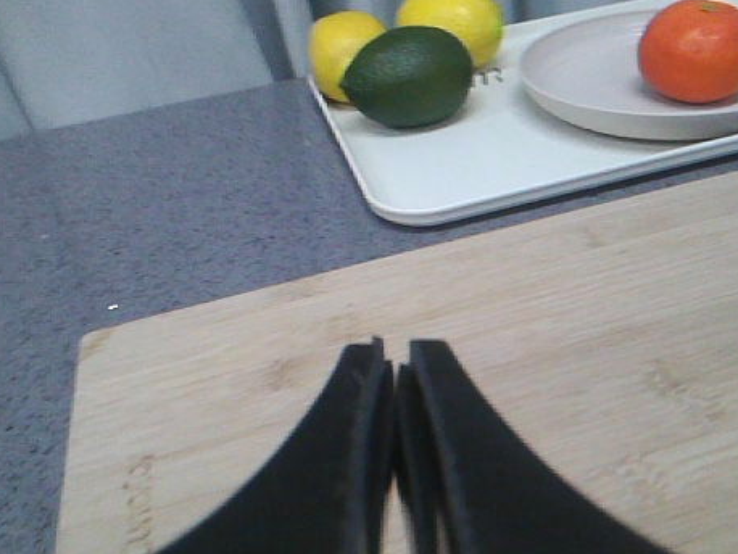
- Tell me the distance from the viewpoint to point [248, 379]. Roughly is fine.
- 32 centimeters or so.
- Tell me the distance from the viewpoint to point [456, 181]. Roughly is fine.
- 46 centimeters or so.
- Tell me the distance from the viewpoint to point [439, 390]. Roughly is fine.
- 10 centimeters or so.
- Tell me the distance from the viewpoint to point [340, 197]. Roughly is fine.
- 47 centimeters or so.
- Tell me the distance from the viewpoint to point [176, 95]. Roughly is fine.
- 63 centimeters or so.
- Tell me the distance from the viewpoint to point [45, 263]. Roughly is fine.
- 45 centimeters or so.
